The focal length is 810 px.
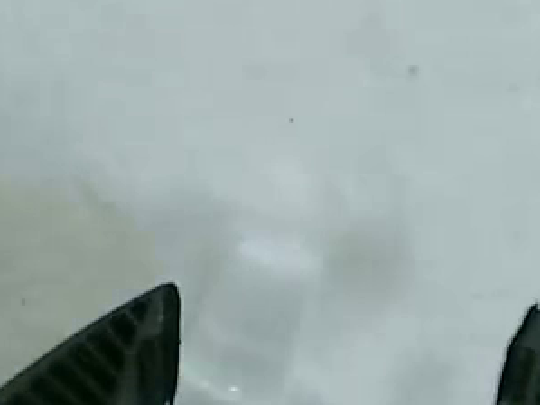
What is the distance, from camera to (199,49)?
0.15 m

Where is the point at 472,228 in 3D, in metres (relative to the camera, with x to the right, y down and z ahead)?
(0.039, 0.005, 0.158)

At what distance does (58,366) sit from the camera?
10.8cm

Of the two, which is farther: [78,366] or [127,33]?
[127,33]

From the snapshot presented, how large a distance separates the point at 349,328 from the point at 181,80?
5.8 cm

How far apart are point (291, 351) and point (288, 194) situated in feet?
0.10

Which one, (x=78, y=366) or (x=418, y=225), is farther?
(x=418, y=225)

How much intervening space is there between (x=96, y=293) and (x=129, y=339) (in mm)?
41

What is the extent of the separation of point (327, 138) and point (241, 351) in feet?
0.14

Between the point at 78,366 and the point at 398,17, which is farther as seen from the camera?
the point at 398,17

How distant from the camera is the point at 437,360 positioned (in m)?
0.16

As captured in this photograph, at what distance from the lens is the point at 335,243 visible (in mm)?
157

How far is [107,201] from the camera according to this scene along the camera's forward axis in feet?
0.51

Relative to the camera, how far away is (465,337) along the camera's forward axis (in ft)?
0.52

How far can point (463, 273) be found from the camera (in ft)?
0.52

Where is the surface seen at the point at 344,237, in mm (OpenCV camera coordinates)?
(14, 7, 157)

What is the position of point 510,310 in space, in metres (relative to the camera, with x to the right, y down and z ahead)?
(0.046, 0.021, 0.159)

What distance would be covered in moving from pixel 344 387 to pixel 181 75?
0.07 meters

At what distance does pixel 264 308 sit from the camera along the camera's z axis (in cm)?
15.4

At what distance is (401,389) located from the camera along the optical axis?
160 millimetres

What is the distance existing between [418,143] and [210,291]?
4.8cm
